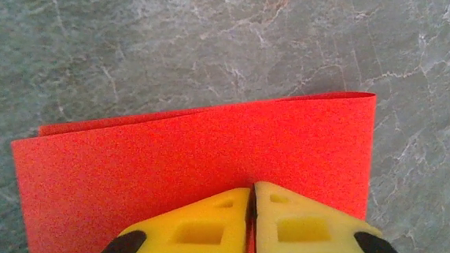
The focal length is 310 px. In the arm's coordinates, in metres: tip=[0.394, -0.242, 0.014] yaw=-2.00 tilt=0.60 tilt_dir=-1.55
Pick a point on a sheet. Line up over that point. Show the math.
Sheet: pixel (193, 146)
Going straight down, the gripper lands at: (248, 198)
Error right in the picture ~ -0.018 m
Error up in the picture ~ 0.022 m
Picture right, in the arm's axes = (cos(yaw), sin(yaw)) = (cos(-2.00), sin(-2.00)) = (-0.416, -0.909)
Picture up, in the arm's axes = (-sin(yaw), cos(yaw)) = (0.909, -0.416)
Move = error right * picture right + error up * picture up = -0.018 * (-0.416, -0.909) + 0.022 * (0.909, -0.416) = (0.027, 0.007) m
Goal = tip + move = (0.394, -0.242) + (0.027, 0.007) = (0.421, -0.235) m
Distance to move = sqrt(0.027**2 + 0.007**2) = 0.028 m
Lined up before moving (within 0.02 m)? 0.028 >= 0.02, so no
